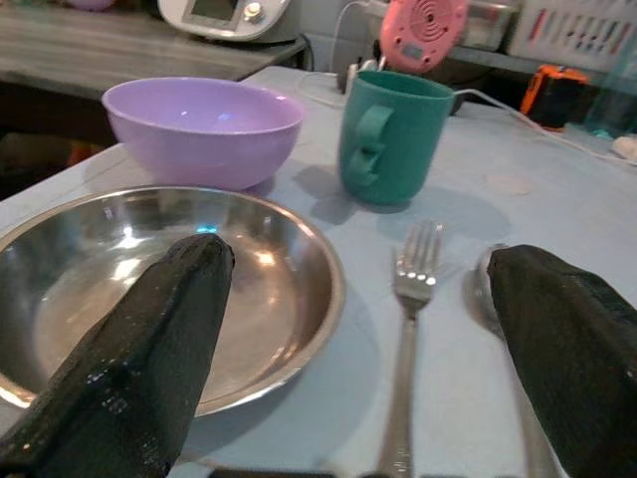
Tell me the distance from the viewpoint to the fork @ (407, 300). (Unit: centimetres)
Maybe 23.3 centimetres.
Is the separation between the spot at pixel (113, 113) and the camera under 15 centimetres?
No.
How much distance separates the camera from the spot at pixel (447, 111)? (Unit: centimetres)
Estimated at 28.3 centimetres.
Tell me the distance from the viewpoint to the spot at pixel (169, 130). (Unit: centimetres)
Approximately 23.3 centimetres.
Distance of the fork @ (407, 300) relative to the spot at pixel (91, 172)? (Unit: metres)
Best guess: 0.252 metres.
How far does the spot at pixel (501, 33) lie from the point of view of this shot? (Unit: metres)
Estimated at 0.666 metres.
